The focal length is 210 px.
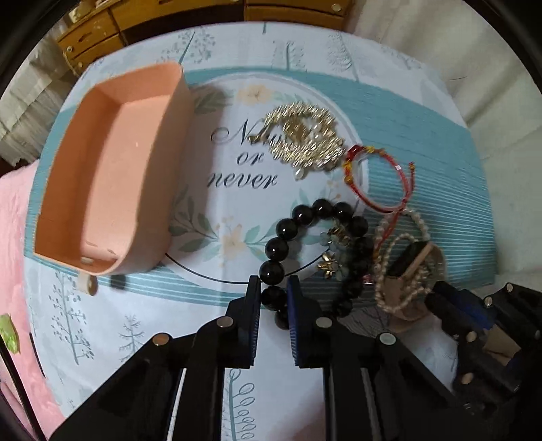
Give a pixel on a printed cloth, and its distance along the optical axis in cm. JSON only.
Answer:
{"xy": [237, 163], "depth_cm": 15.6}

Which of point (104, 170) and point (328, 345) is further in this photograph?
point (104, 170)

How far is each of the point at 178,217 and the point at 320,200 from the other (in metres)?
0.106

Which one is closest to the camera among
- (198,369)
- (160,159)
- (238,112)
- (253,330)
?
(198,369)

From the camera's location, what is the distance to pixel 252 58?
176mm

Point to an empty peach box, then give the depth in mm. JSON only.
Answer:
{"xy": [102, 190], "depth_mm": 147}

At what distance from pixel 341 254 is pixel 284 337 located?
7.4cm

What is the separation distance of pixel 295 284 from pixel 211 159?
0.375 feet

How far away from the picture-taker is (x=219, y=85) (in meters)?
0.168

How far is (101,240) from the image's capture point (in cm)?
14.1

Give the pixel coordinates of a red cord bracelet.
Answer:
(376, 176)

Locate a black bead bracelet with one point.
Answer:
[291, 224]

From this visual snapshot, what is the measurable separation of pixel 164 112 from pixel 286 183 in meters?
0.103

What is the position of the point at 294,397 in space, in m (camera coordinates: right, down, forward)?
(0.020, 0.137, 0.130)

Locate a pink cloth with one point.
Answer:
(14, 237)

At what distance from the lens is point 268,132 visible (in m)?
0.160

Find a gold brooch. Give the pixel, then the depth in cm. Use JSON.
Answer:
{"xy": [305, 142], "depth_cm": 15.7}

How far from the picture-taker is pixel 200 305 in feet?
0.457

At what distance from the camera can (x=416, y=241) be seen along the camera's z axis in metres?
0.139

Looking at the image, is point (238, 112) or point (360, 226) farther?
point (238, 112)

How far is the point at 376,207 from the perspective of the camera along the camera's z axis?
0.150 m

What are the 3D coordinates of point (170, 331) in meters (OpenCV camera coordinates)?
(-0.076, 0.078, 0.135)

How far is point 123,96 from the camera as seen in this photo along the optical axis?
0.149m
